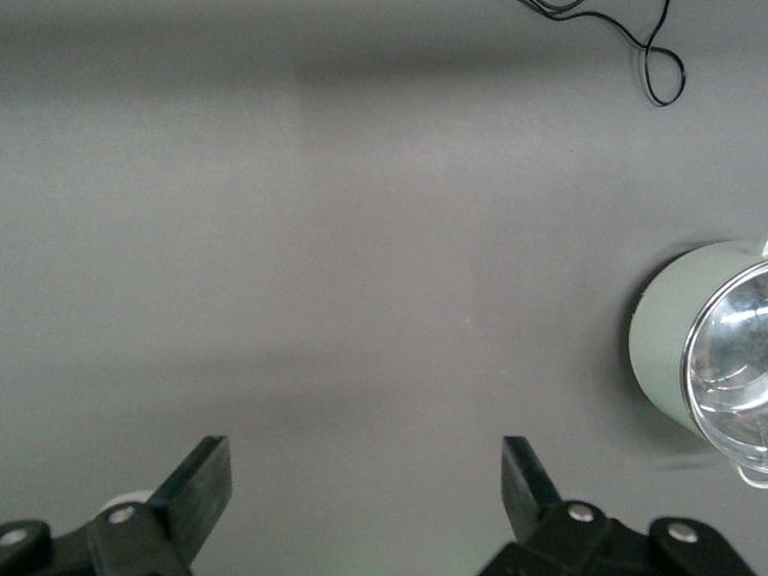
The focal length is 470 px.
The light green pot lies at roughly 54 cm from the camera.
